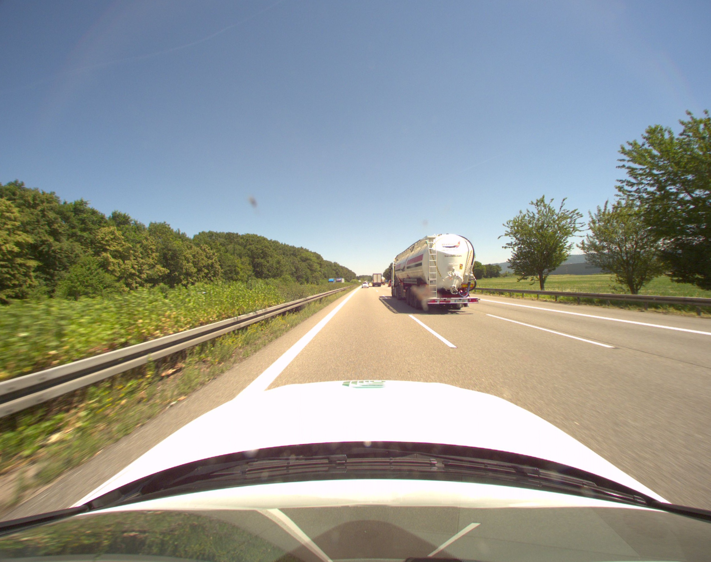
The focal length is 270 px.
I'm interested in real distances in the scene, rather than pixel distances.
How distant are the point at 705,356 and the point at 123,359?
991cm

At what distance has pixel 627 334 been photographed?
7.19 m

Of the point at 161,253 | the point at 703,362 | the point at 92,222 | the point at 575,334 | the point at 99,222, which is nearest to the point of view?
the point at 703,362

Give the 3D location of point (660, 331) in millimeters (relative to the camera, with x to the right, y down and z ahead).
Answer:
(8532, 1458, 7569)

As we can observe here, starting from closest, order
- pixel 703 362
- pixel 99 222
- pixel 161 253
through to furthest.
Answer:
pixel 703 362 → pixel 99 222 → pixel 161 253

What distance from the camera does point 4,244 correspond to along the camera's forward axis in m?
26.8

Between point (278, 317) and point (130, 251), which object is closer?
point (278, 317)

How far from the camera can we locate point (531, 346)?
19.9ft

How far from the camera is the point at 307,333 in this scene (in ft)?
26.1

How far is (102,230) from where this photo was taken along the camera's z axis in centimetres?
4017

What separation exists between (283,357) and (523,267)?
30609mm

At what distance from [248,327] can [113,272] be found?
4656cm

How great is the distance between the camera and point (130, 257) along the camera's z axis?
43289mm

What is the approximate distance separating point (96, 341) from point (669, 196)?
2877 cm

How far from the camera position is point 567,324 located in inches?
352

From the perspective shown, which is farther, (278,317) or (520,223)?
(520,223)

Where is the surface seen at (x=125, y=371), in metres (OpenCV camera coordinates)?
(-3.05, 1.17, 3.46)

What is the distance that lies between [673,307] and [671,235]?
5.05 meters

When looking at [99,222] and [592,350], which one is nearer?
[592,350]

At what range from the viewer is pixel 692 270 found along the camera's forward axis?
15454 millimetres

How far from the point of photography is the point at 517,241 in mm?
30991

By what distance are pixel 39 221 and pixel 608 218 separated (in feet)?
191

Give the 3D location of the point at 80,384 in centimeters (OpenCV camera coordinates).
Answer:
(-302, 112, 287)
